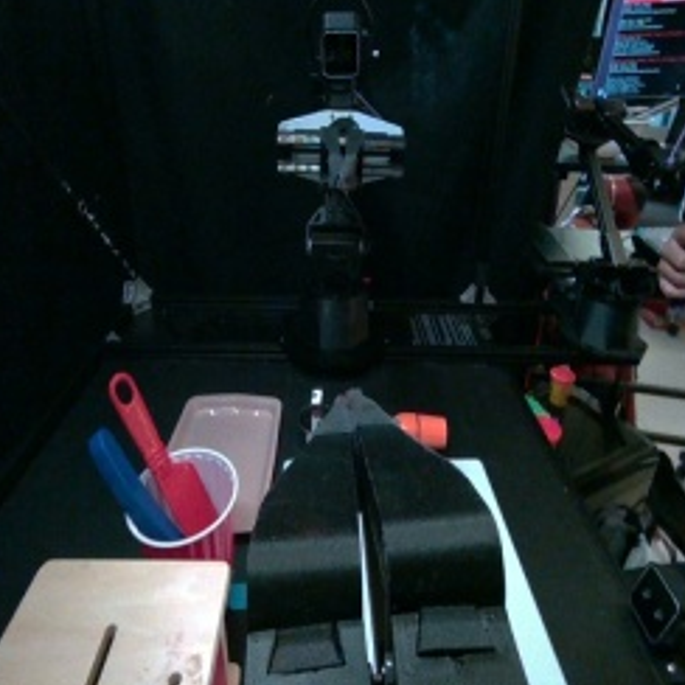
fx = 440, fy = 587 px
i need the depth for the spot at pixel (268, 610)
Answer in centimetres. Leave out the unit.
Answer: 6.9
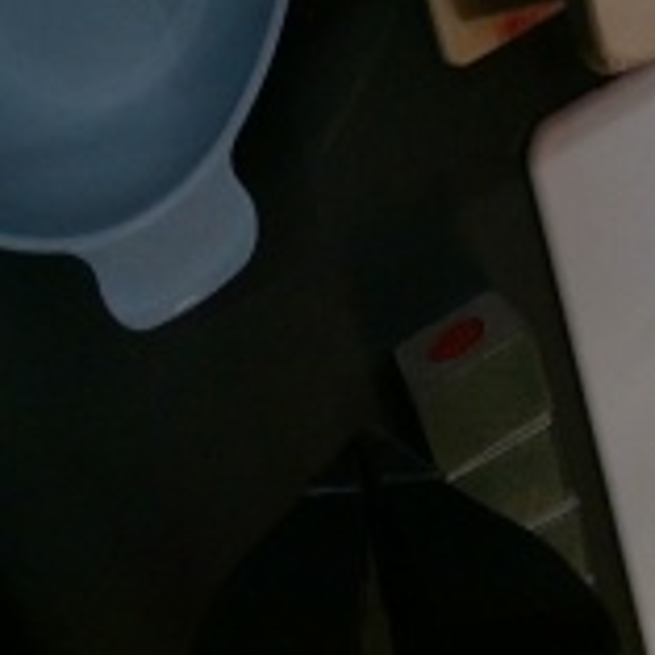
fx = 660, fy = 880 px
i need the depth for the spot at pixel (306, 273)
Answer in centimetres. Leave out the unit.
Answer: 19.3
